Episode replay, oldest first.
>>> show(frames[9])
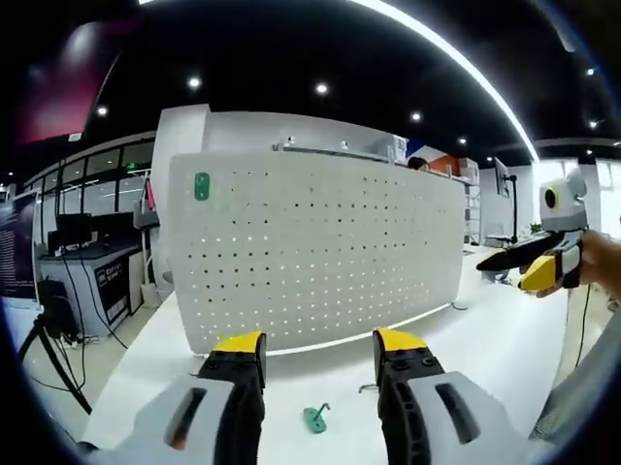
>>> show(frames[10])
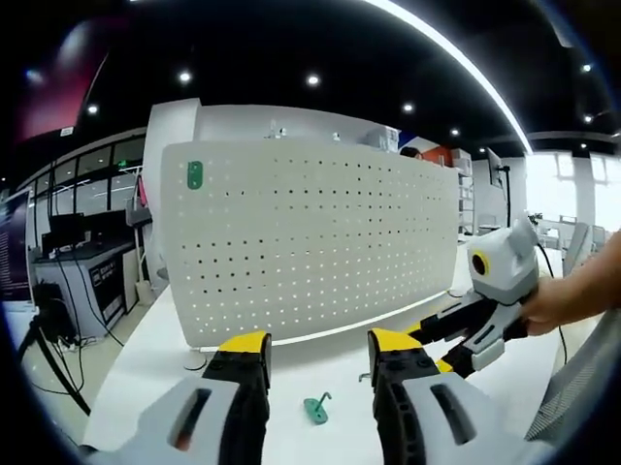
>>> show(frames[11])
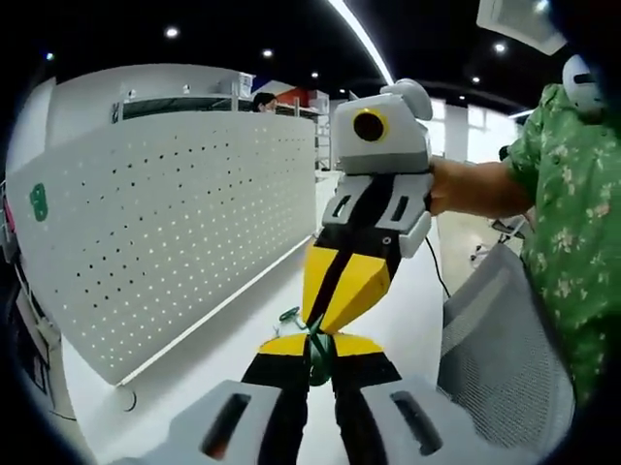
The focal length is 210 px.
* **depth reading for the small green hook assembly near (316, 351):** 10 centimetres
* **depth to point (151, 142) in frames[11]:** 19 centimetres
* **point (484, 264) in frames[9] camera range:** 19 centimetres
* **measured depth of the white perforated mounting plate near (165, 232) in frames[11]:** 25 centimetres
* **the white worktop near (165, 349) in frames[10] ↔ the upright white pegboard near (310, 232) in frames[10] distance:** 38 centimetres
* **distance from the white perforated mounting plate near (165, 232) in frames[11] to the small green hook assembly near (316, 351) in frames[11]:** 28 centimetres
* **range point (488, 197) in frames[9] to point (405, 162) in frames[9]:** 329 centimetres
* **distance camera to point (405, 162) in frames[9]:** 277 centimetres
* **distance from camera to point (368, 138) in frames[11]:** 13 centimetres
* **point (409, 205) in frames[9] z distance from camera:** 41 centimetres
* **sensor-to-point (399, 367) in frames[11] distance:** 25 centimetres
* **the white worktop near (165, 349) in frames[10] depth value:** 28 centimetres
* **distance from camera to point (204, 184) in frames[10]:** 28 centimetres
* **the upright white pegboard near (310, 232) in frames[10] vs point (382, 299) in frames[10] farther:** point (382, 299) in frames[10]
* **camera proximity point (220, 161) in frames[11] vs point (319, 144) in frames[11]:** point (220, 161) in frames[11]
